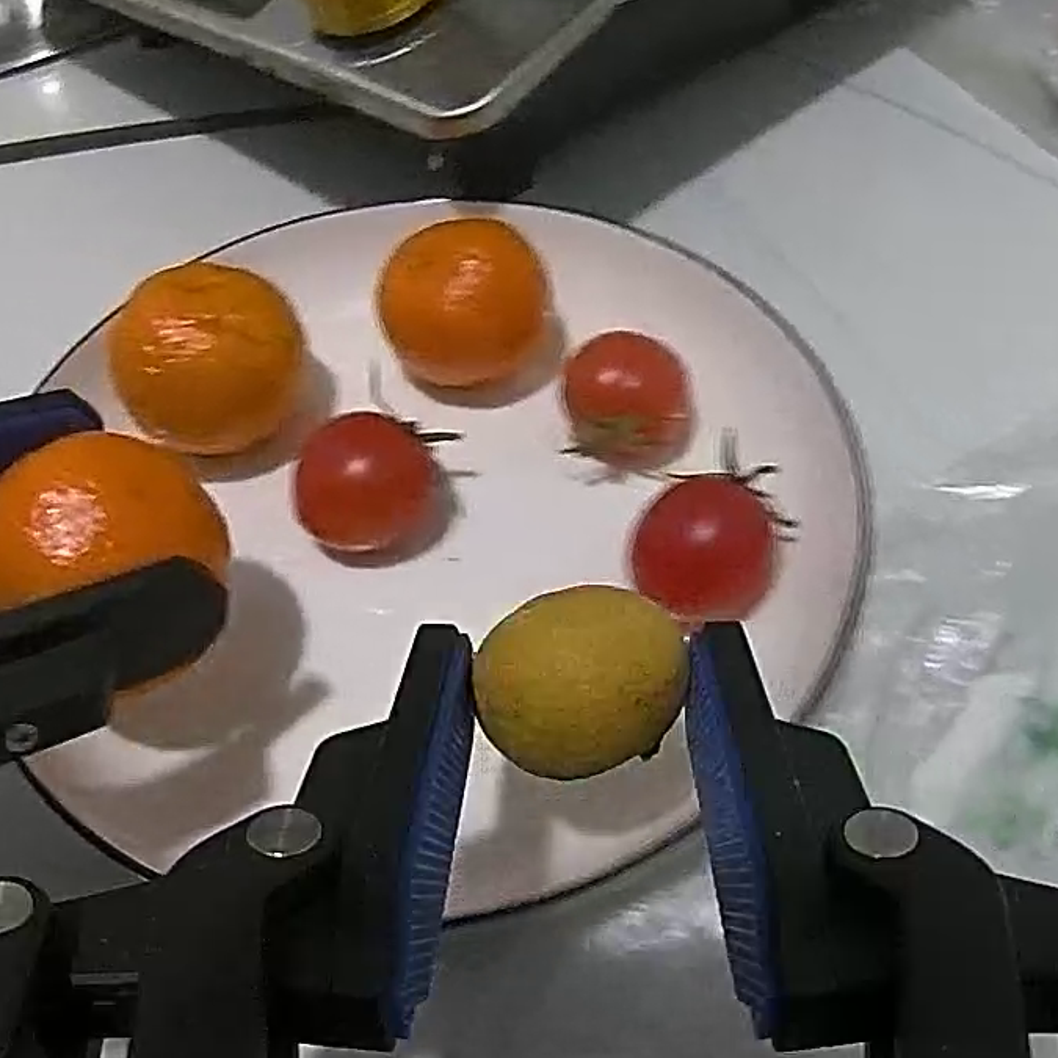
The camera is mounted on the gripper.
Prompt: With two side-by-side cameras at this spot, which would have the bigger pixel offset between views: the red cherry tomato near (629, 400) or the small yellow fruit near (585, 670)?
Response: The small yellow fruit.

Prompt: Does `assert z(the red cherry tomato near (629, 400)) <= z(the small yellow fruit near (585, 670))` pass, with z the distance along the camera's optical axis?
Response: No.

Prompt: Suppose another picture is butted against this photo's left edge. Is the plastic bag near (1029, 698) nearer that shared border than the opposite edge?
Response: No.

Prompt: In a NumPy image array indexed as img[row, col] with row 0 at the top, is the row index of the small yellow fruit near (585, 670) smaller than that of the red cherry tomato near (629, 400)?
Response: No.

